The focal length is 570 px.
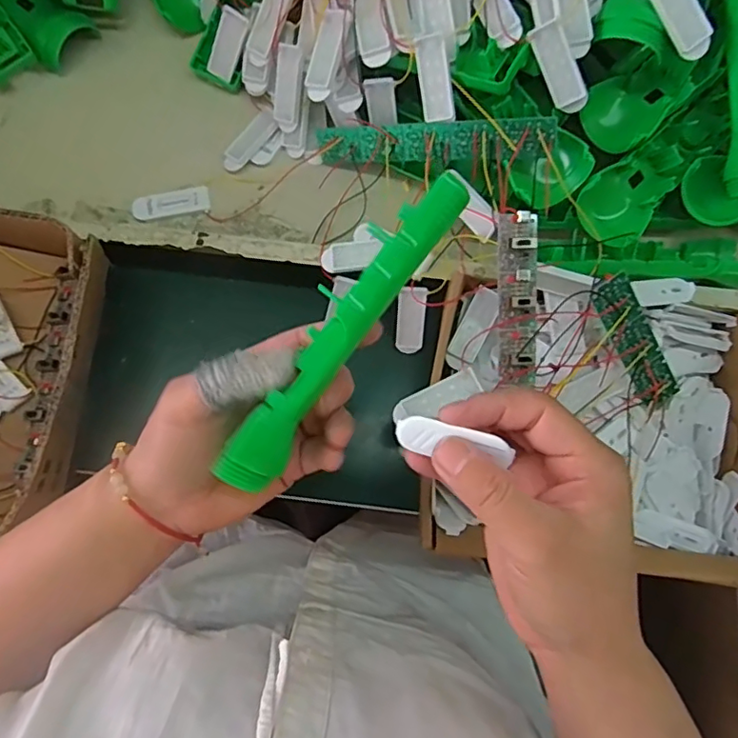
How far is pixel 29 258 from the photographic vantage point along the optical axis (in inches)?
16.16

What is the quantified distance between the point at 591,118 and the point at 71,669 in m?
0.424

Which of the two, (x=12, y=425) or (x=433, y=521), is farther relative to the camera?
(x=12, y=425)

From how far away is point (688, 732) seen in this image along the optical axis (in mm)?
234

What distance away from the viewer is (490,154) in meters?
0.371

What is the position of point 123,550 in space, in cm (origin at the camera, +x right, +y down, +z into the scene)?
(-11.4, 8.5, 26.5)

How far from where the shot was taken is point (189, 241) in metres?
0.401

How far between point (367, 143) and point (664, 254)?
0.715ft

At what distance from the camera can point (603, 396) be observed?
370 mm

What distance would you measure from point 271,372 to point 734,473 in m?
0.319

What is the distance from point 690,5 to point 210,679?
0.427 meters

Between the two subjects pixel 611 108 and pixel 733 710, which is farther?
pixel 733 710

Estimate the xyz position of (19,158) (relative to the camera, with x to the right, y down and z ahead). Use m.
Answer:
(-0.271, -0.163, 0.439)

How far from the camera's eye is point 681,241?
406 mm

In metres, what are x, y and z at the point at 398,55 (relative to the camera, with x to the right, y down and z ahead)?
(0.019, -0.203, 0.368)

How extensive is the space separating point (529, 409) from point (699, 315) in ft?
0.726

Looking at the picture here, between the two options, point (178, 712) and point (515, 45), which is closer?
point (178, 712)

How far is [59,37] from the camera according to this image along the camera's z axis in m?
0.424

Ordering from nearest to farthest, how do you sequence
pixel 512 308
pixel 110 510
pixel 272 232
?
pixel 110 510
pixel 512 308
pixel 272 232

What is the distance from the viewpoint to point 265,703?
0.224 m

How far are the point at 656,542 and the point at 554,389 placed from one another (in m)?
0.117

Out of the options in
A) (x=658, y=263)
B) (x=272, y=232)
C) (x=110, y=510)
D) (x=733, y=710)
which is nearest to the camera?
(x=110, y=510)

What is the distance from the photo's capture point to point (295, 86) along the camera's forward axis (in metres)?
0.401
